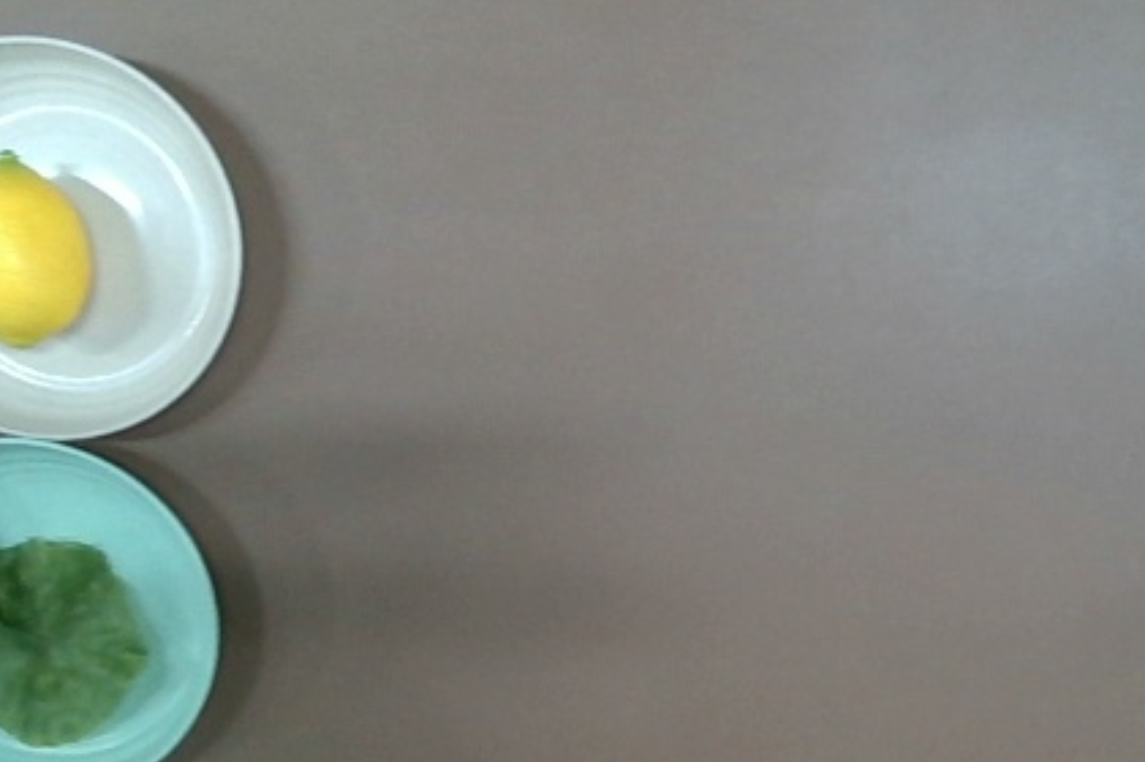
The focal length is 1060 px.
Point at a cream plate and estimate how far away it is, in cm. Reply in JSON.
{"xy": [80, 115], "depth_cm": 51.9}
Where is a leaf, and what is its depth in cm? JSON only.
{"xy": [39, 624], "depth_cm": 54.8}
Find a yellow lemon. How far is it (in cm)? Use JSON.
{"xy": [9, 243], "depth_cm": 48.1}
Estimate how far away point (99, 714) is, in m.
0.554
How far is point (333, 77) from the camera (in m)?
0.531
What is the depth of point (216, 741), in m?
0.579
